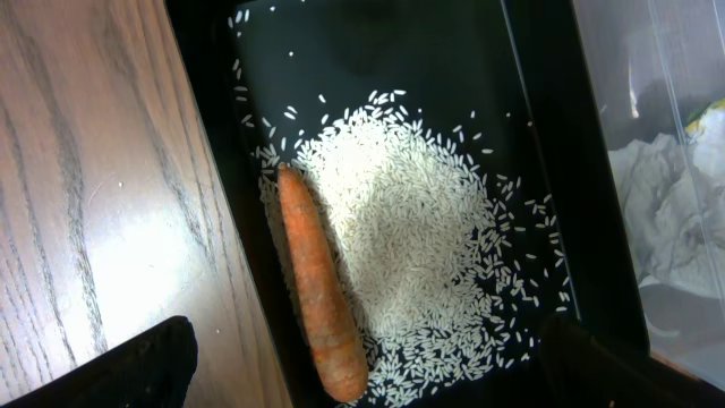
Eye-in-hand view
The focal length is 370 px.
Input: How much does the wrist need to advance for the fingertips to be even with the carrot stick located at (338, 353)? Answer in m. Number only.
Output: 0.063
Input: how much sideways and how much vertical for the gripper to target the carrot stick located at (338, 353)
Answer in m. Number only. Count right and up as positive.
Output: (-0.013, -0.077)
